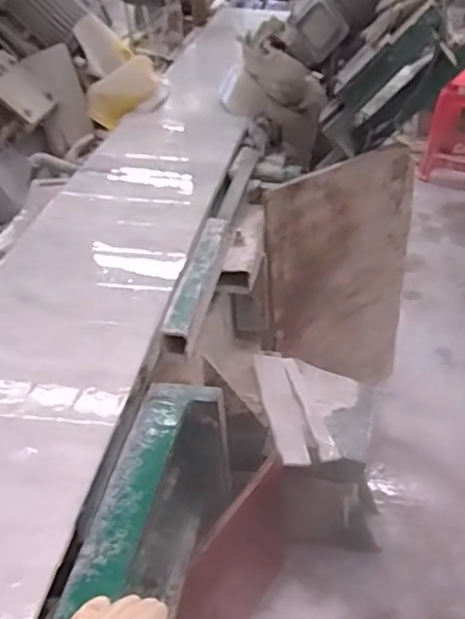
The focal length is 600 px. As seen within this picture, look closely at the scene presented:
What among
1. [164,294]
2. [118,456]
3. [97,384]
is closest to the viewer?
[118,456]

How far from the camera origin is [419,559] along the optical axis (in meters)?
1.34

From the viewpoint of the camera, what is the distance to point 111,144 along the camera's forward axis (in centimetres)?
151.1

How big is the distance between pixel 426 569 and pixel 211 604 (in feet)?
1.83

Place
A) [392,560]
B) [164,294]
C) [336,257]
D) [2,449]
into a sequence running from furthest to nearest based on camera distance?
1. [336,257]
2. [392,560]
3. [164,294]
4. [2,449]

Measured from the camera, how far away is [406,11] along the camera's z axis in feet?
4.37

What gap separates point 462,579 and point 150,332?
982 mm

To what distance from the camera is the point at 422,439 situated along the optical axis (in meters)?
1.71

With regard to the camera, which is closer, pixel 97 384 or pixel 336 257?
pixel 97 384

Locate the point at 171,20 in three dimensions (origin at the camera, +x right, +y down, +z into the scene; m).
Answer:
(-0.186, -0.959, 2.284)

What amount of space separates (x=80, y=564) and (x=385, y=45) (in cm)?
115.6

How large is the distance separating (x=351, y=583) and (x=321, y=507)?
0.28m

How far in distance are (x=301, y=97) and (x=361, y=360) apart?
0.72m

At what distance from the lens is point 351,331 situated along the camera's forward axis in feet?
5.44

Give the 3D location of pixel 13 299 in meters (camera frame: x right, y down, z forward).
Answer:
(-0.331, -0.006, 0.995)

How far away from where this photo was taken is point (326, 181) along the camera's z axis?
136.0 centimetres

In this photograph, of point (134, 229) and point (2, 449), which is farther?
point (134, 229)

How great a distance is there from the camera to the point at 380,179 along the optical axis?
4.898ft

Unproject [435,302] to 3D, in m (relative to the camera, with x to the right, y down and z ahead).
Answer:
(0.792, -0.027, 2.273)

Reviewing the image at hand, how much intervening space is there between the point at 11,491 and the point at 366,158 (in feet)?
3.62

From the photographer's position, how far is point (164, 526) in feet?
2.73

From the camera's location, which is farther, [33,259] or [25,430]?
[33,259]

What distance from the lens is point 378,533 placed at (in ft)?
4.57
